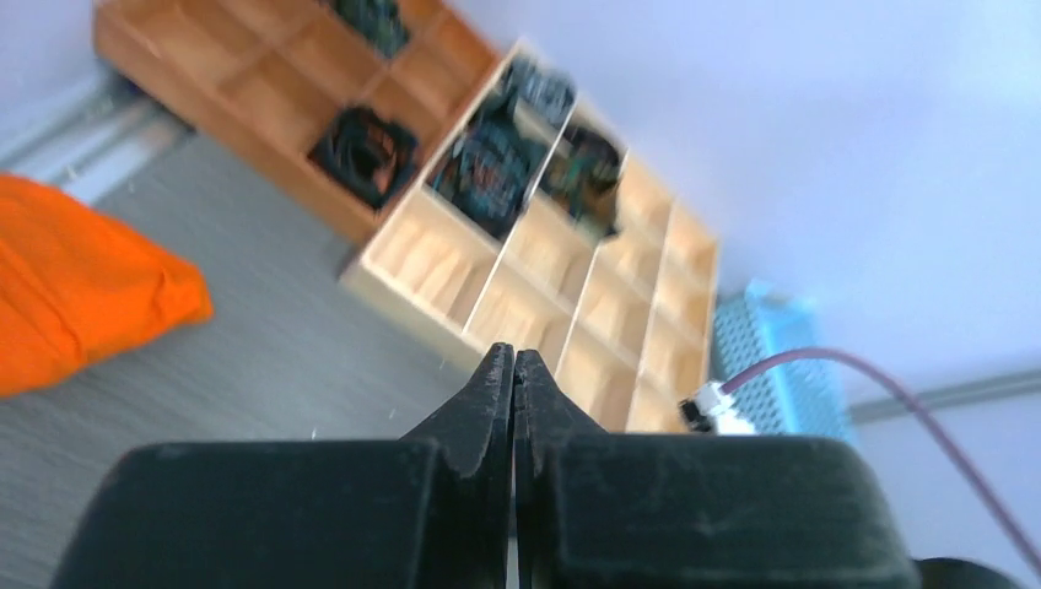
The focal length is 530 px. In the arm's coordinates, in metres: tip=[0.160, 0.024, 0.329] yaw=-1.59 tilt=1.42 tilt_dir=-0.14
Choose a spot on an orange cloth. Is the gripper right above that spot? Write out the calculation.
Orange cloth: at (98, 291)
Spot straight below the gripper: (241, 496)
Gap right in the picture ≈ -0.118 m
Gap up in the picture ≈ 0.104 m
Picture right, in the arm's axes = (cos(yaw), sin(yaw)) = (cos(-1.59), sin(-1.59)) = (-0.019, -1.000)
Picture up, in the arm's axes = (-sin(yaw), cos(yaw)) = (1.000, -0.019)
Move = gap right × picture right + gap up × picture up = -0.118 × (-0.019, -1.000) + 0.104 × (1.000, -0.019) = (0.106, 0.116) m
Target = tip + move = (0.160, 0.024) + (0.106, 0.116) = (0.266, 0.140) m
Length of the move = √(0.106² + 0.116²) = 0.157 m
Lined up (within 0.02 m)? 0.157 ≥ 0.02, so no
